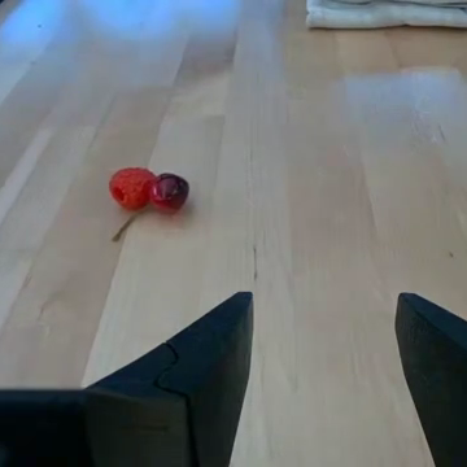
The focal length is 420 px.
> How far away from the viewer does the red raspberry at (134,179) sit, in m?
about 0.240 m
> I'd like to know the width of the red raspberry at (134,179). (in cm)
about 2.3 cm
